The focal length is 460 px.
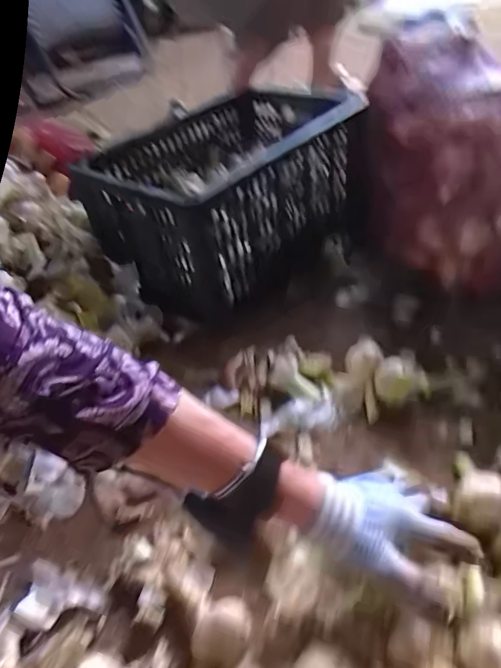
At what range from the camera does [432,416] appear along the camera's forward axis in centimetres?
57.1

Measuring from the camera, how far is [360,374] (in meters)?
0.606

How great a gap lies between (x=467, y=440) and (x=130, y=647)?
420 mm

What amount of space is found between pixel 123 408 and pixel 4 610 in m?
0.311

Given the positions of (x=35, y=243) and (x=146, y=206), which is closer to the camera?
(x=146, y=206)

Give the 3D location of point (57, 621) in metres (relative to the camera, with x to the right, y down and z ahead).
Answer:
(-0.185, 0.276, 0.438)

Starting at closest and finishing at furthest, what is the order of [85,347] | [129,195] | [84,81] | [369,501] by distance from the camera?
[85,347] < [369,501] < [129,195] < [84,81]

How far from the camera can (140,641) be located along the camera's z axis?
41.7 cm

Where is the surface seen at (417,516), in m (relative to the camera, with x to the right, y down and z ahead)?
(0.138, 0.151, 0.377)

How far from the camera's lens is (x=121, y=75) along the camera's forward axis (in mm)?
2089

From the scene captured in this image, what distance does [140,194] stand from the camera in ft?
2.047

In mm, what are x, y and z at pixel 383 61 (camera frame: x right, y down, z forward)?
(279, -570, 956)

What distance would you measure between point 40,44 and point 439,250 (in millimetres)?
1885

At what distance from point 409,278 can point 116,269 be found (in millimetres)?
533

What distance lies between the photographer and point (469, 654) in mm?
343

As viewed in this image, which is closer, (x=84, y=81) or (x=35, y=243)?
(x=35, y=243)

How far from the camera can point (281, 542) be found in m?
0.453

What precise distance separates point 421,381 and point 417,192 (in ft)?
0.947

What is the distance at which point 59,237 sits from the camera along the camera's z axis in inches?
30.26

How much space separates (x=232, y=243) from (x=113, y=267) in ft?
0.807

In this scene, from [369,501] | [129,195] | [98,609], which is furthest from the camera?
[129,195]

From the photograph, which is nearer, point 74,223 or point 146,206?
point 146,206

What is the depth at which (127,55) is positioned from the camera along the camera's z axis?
6.851 ft
